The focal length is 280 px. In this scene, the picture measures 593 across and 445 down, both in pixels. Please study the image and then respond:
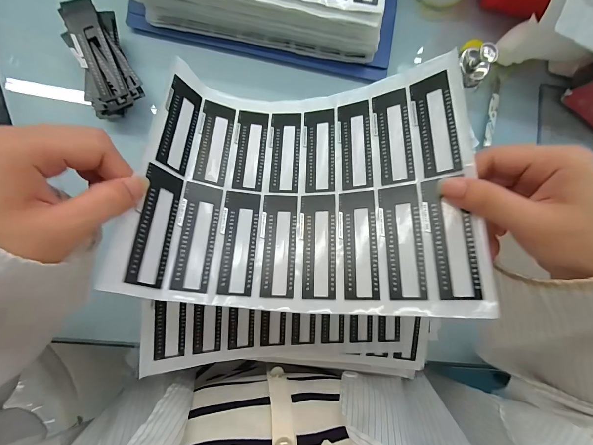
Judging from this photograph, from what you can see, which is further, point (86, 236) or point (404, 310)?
point (404, 310)

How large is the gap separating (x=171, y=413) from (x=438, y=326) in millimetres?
307

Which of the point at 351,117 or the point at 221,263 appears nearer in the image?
the point at 221,263

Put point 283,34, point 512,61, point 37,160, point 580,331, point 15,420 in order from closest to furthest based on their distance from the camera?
1. point 37,160
2. point 580,331
3. point 15,420
4. point 283,34
5. point 512,61

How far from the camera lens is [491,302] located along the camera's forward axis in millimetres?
171

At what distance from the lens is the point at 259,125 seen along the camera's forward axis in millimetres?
275

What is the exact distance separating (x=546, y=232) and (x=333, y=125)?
0.181 m

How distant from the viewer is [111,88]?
293 millimetres

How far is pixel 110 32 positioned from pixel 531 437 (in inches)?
21.51

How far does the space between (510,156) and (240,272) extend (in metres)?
0.204

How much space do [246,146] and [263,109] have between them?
48mm

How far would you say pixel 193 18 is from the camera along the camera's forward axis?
32.8 centimetres

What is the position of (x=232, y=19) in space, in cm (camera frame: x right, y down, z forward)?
(-7.3, -23.0, 32.5)

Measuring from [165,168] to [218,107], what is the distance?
91 millimetres

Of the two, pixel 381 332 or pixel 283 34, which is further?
pixel 283 34

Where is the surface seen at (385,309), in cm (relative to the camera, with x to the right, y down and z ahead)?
(6.4, 6.3, 19.9)

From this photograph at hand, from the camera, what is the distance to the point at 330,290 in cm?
21.2

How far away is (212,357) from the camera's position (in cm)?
27.0

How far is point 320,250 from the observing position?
0.225 metres

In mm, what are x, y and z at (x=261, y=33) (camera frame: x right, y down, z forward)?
(-42, -223, 338)

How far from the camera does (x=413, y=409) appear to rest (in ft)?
0.917

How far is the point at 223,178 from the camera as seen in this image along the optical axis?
247 millimetres

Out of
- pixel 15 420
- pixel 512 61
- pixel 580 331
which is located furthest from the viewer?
pixel 512 61
